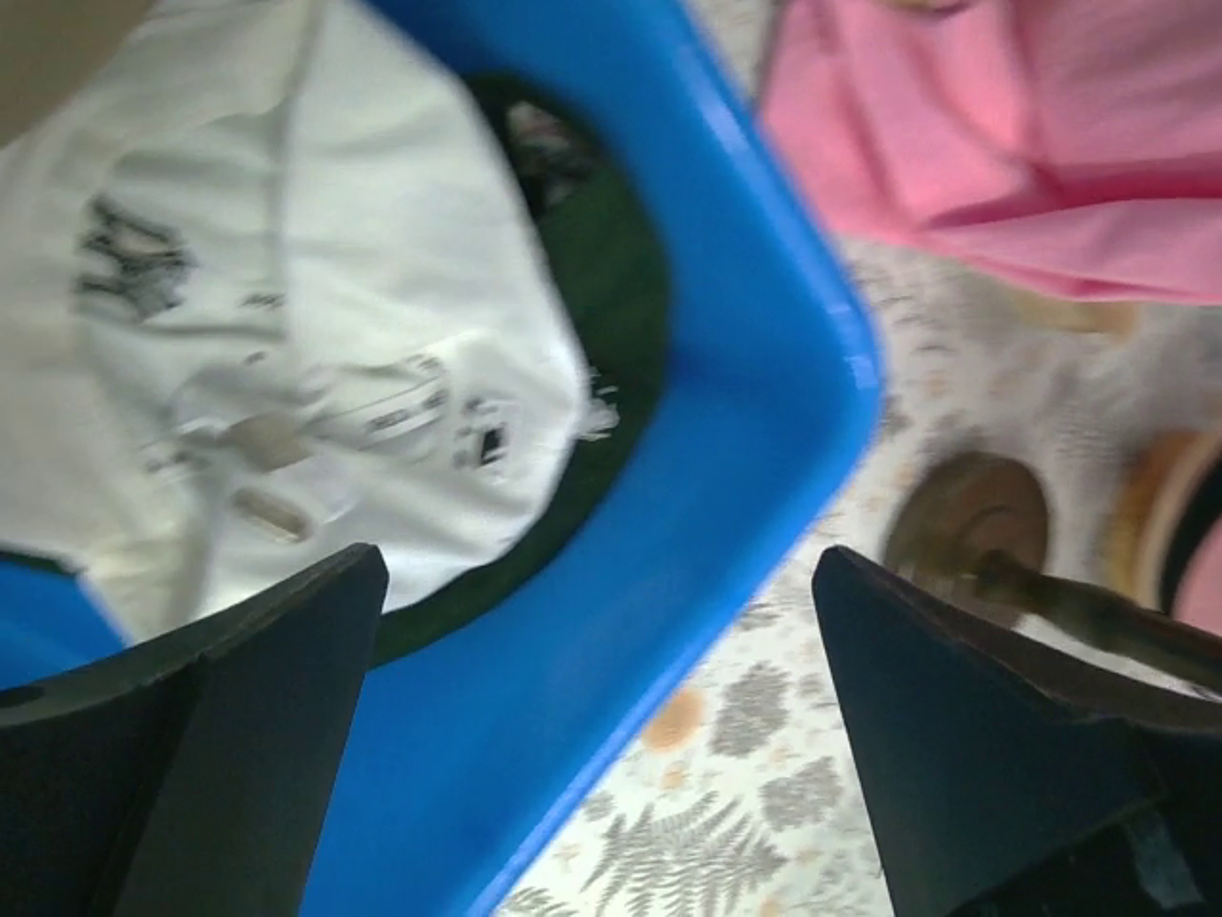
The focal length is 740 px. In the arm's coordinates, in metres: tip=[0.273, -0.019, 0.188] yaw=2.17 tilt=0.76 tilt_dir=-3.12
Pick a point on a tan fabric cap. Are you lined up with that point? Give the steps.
Tan fabric cap: pixel (58, 42)
Spot straight below the gripper: (419, 427)
Gap right in the picture ≈ -0.089 m
Gap up in the picture ≈ 0.111 m
Picture right, in the arm's axes = (cos(yaw), sin(yaw)) = (cos(2.17), sin(2.17)) = (-0.564, 0.826)
Picture up, in the arm's axes = (-sin(yaw), cos(yaw)) = (-0.826, -0.564)
Move = gap right × picture right + gap up × picture up = -0.089 × (-0.564, 0.826) + 0.111 × (-0.826, -0.564) = (-0.041, -0.136) m
Target = tip + move = (0.273, -0.019) + (-0.041, -0.136) = (0.232, -0.155) m
Length of the move = √((-0.041)² + (-0.136)²) = 0.142 m
Lined up (within 0.02 m)? 0.142 ≥ 0.02, so no
